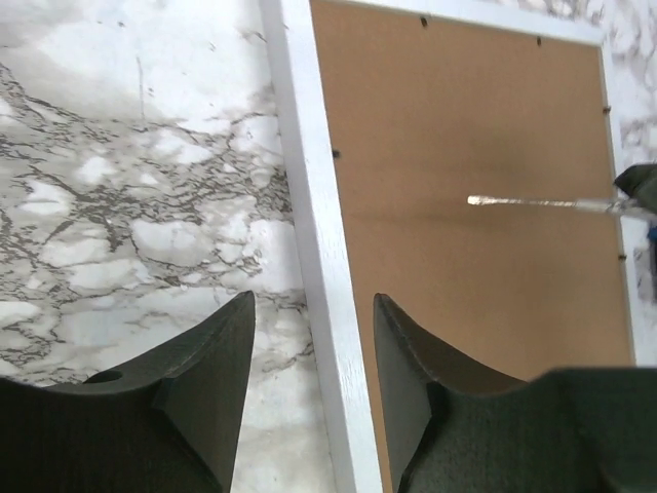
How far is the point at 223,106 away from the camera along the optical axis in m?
0.219

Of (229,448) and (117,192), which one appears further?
(117,192)

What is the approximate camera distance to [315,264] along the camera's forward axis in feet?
0.732

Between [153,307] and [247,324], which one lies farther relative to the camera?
[153,307]

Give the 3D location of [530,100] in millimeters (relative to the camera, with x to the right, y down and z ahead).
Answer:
(160, -122, 322)

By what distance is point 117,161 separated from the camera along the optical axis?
0.193m

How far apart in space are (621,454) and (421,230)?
9.38 inches

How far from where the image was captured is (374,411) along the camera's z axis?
0.787 feet

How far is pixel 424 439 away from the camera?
67 mm

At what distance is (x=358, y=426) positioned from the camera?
23.3 centimetres

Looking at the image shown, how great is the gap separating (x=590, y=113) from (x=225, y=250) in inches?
13.86

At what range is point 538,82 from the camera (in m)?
0.328

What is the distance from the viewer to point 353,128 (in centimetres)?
23.7

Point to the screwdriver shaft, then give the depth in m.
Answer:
(534,202), 0.322 m

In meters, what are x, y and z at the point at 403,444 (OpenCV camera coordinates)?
(0.016, 0.041, 0.086)

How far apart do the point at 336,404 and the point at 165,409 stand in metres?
0.178

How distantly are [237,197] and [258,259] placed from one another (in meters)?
0.036

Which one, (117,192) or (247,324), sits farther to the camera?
(117,192)
